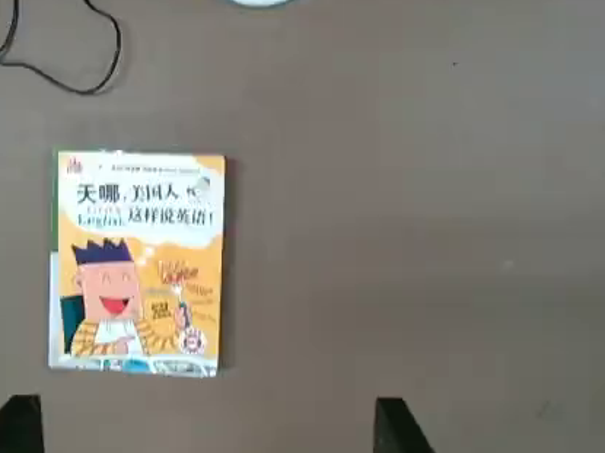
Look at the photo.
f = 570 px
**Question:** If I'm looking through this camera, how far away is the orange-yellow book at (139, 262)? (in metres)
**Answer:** About 0.59 metres from the camera.

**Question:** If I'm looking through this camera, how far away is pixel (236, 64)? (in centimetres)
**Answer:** 60 centimetres or so.

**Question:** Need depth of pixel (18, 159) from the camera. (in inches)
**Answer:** Roughly 23 inches.

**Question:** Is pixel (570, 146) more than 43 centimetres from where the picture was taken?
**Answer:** yep

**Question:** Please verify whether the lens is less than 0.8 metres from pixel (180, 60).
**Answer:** yep

